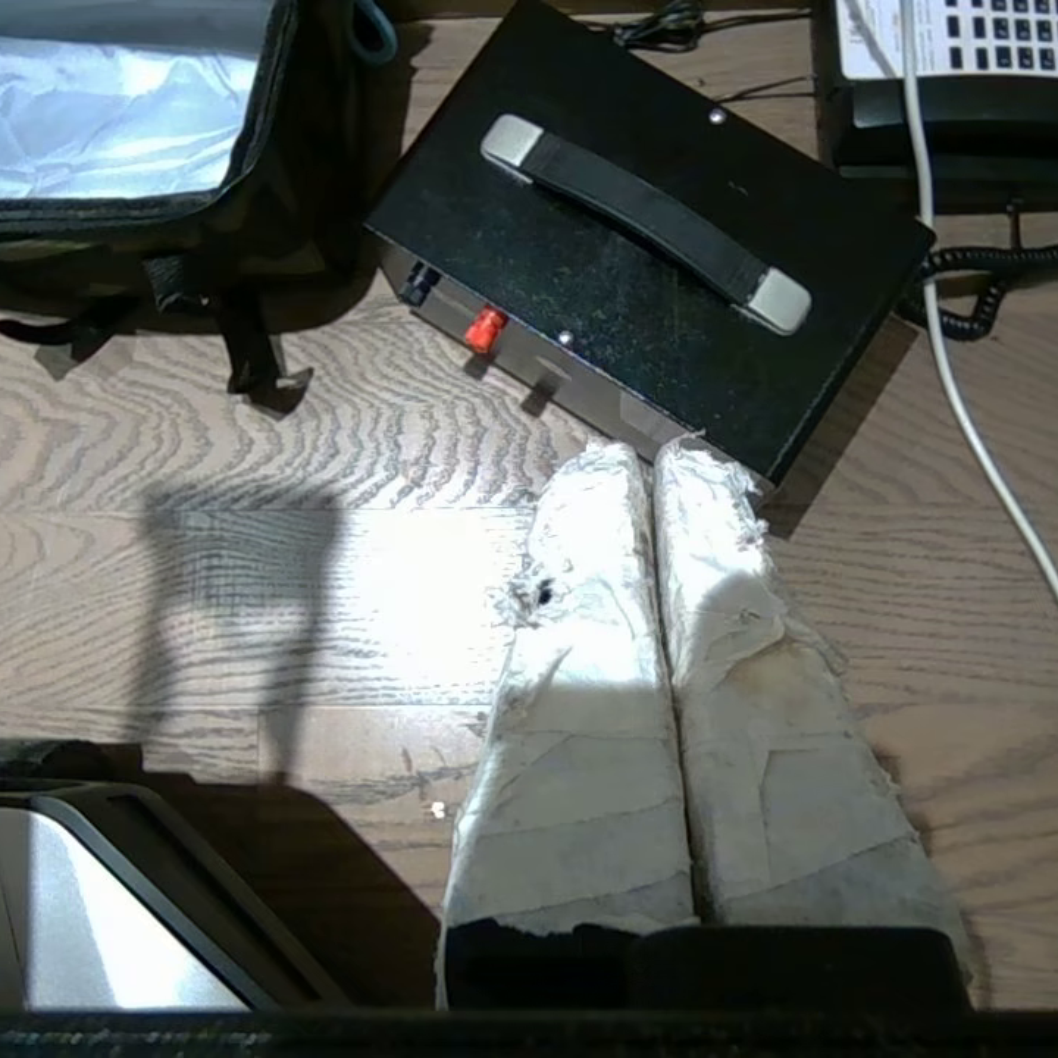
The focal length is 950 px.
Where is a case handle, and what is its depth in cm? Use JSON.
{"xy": [550, 163], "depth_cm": 50.7}
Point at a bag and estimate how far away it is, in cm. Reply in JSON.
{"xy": [157, 262], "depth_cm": 54.1}
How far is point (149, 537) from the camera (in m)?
0.648
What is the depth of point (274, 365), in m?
0.658
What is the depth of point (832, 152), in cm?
61.4
